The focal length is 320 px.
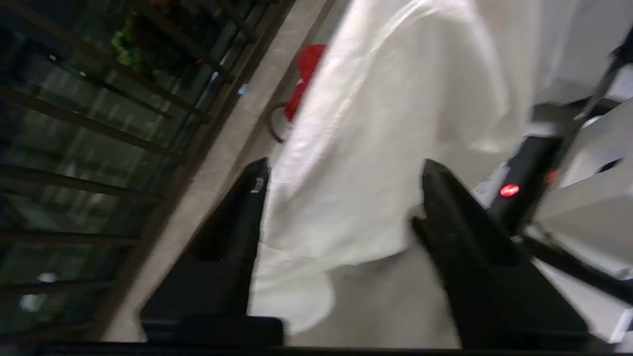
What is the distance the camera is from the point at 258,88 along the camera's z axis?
867 mm

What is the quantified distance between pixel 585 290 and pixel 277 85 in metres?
0.750

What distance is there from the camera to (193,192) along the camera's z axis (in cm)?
90.2

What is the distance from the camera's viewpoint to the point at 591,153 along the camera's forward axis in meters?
0.409

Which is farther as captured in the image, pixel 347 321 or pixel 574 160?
pixel 347 321

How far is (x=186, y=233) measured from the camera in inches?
35.31

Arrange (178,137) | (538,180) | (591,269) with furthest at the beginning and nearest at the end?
(178,137)
(538,180)
(591,269)

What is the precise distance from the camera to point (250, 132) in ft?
2.812

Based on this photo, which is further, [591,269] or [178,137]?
[178,137]

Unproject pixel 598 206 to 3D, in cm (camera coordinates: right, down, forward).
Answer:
(26.8, 2.3, 30.4)

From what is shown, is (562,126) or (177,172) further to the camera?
(177,172)

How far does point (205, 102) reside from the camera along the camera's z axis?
2.825 ft

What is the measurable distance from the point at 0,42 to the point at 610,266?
94.2cm

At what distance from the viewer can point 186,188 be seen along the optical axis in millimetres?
910

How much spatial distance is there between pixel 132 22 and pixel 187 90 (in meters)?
0.198

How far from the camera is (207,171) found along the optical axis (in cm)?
87.7

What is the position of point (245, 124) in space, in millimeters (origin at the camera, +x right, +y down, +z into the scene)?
(-195, -157, 864)

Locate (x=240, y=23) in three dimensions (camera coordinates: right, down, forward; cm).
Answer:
(-19.2, -39.4, 79.3)

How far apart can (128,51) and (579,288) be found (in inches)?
34.45

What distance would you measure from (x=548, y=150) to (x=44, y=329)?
124.0 centimetres

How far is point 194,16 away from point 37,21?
11.77 inches

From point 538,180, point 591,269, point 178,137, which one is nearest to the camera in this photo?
point 591,269

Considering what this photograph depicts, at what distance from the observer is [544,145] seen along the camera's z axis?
2.016ft
